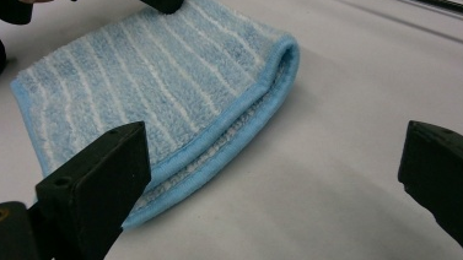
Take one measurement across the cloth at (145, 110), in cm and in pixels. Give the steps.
True size ≈ 14.0 cm
Edges: (42, 167), (287, 34)
Size in the image = √((287 - 42)² + (167 - 34)²) = 279 px
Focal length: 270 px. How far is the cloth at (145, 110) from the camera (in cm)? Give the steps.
Depth = focal length × true size / size in the image = 270 × 14.0 / 279 = 13.5 cm
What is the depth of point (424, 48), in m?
0.162
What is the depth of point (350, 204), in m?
0.121
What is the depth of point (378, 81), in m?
0.155
